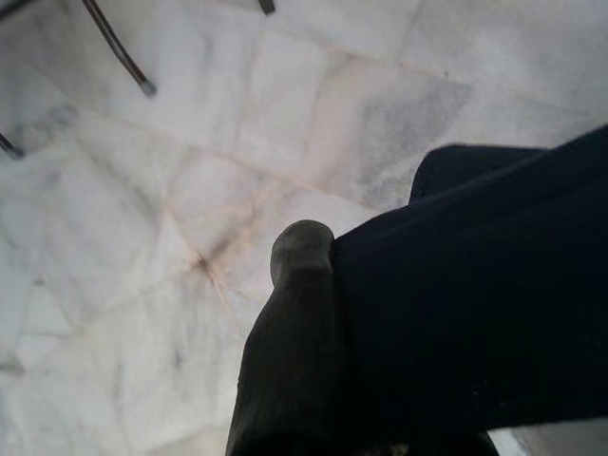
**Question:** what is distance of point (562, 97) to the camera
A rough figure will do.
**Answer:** The camera sees point (562, 97) at a depth of 59 centimeters.

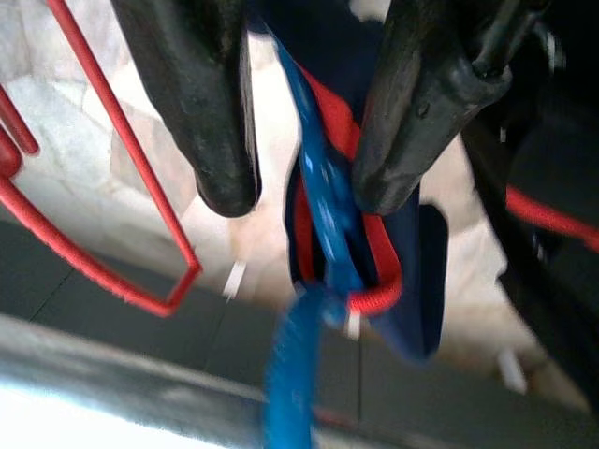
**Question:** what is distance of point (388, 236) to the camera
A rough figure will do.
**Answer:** The camera sees point (388, 236) at a depth of 11 centimeters.

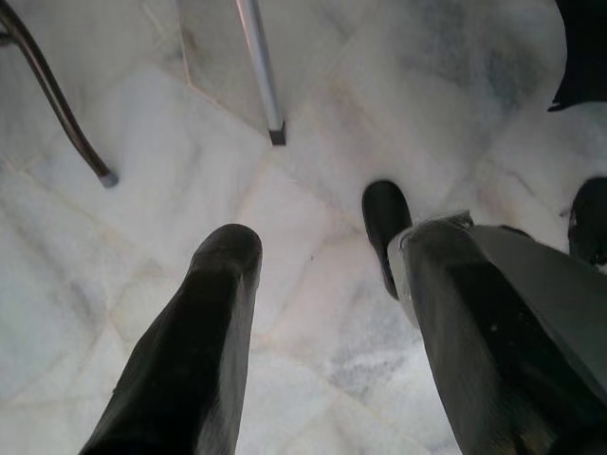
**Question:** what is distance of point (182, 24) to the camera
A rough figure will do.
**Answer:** The camera sees point (182, 24) at a depth of 59 centimeters.

